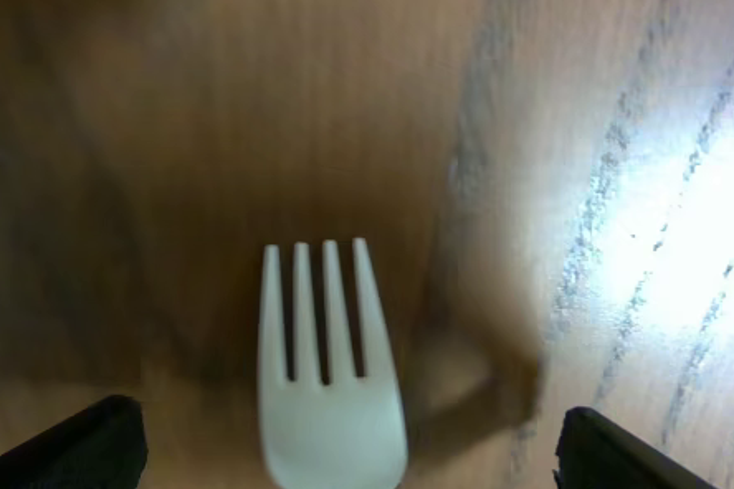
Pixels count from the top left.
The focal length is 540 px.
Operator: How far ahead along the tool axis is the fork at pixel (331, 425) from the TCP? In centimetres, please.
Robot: 0.6
